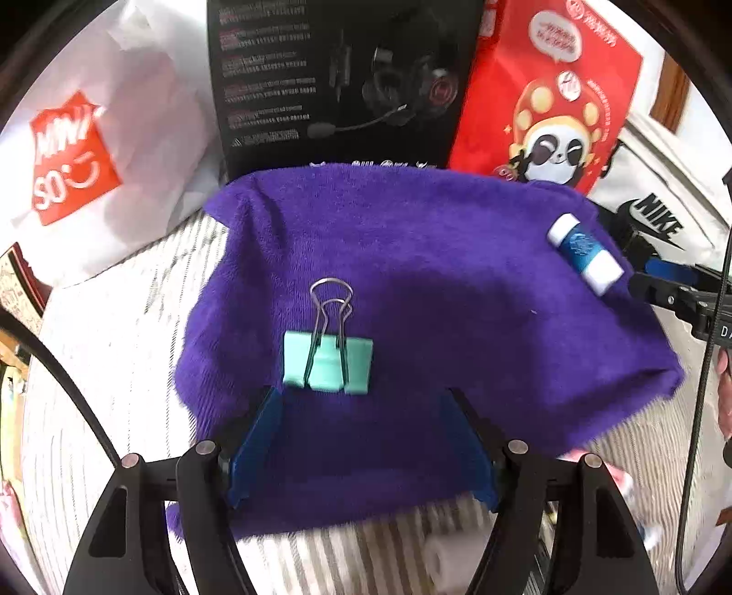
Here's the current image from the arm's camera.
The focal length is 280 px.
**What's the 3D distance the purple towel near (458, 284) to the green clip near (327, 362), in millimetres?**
104 mm

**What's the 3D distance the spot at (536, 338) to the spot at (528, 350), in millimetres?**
14 mm

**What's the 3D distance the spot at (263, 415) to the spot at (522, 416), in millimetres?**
133 mm

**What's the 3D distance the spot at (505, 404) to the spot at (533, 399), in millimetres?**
21 mm

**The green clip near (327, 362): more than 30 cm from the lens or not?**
no

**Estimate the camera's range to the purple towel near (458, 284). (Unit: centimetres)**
17.9 cm

